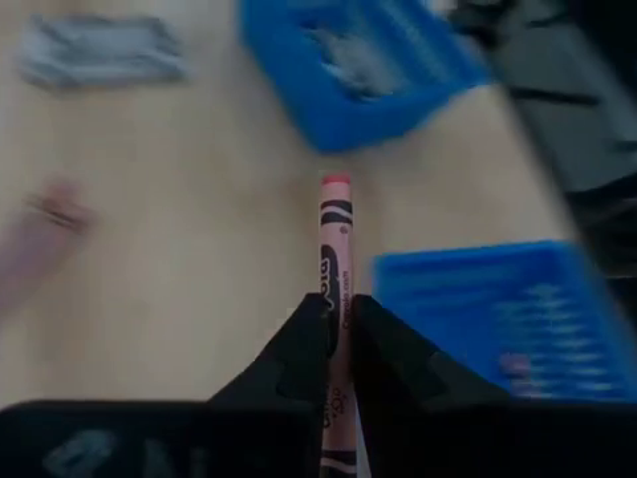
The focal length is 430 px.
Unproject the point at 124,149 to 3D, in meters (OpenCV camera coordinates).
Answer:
(-0.105, -0.048, 0.228)

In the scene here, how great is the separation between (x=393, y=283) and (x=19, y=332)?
0.161 metres

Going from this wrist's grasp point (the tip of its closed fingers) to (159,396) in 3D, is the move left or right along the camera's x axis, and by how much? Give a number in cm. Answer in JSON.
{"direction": "left", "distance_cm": 7.3}

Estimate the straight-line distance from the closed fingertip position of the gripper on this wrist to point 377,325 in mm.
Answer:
24

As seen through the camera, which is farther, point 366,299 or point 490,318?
point 490,318

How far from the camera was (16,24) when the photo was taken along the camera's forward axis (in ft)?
0.798

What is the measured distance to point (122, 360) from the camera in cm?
18.0

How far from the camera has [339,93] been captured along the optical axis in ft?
0.730

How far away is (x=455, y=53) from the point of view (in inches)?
10.93

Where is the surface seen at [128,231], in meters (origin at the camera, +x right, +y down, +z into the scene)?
(-0.094, -0.004, 0.208)

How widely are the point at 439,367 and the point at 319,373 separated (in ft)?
0.064

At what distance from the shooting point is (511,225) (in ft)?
0.980

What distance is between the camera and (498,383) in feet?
0.764

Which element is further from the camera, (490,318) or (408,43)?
(408,43)

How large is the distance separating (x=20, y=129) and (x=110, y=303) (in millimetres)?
107

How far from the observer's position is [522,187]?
1.053ft

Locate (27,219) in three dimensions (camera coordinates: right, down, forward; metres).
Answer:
(-0.136, -0.009, 0.194)

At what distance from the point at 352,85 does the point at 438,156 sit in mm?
78

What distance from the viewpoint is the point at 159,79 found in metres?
0.259

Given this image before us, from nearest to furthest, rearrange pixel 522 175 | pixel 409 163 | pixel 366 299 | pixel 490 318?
pixel 366 299, pixel 490 318, pixel 409 163, pixel 522 175

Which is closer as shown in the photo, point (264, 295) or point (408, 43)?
point (264, 295)

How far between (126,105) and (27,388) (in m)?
0.157

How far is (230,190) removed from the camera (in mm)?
238

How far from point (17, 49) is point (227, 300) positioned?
0.188 metres

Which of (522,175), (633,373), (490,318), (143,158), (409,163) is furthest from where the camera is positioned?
(522,175)

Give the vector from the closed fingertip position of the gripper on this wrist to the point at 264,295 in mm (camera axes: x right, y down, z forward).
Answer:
(-33, 8, 107)

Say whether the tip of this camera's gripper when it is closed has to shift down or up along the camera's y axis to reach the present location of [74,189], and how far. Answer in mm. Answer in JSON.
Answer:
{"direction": "up", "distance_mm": 45}
